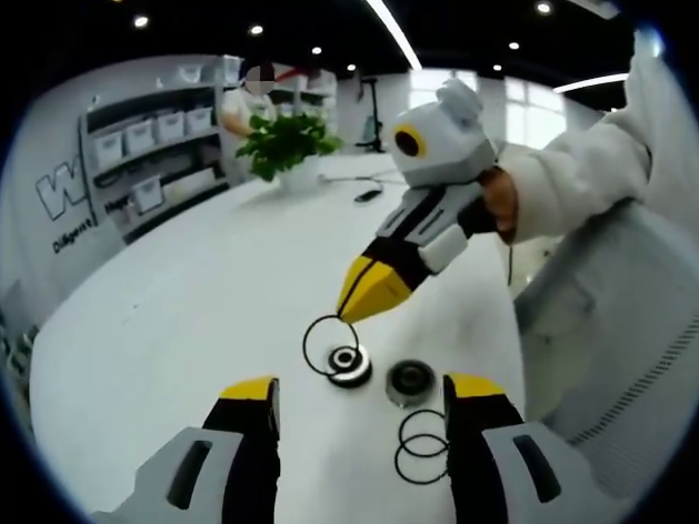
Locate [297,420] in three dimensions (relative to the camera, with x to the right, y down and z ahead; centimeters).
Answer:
(-4.5, 13.2, 16.2)

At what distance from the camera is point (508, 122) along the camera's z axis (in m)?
3.395

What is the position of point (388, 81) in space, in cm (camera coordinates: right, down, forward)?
(80.0, -393.3, 397.4)

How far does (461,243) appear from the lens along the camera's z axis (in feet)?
0.453

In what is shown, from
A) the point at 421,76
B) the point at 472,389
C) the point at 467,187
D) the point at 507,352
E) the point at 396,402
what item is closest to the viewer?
the point at 472,389

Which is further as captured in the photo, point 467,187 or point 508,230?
point 508,230

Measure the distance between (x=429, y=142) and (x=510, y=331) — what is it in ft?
0.709

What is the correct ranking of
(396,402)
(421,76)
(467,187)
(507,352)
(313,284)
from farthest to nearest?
(421,76) > (313,284) > (507,352) > (396,402) > (467,187)

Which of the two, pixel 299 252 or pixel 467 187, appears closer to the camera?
pixel 467 187

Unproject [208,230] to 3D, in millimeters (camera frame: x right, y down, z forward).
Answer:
(-408, -94, 591)

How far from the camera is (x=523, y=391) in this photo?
14.9 cm

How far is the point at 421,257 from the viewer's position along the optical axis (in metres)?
0.143

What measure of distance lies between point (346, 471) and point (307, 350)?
0.427 feet

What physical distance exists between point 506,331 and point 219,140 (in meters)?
3.123

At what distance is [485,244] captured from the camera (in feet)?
1.248

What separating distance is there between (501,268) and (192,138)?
7.887 ft

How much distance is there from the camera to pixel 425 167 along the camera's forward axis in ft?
0.534

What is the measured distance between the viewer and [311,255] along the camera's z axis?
1.302ft

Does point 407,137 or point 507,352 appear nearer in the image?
point 407,137

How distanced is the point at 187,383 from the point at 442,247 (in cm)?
27.9

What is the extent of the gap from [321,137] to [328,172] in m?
0.409

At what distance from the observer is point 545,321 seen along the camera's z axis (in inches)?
8.22

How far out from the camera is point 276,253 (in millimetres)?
419
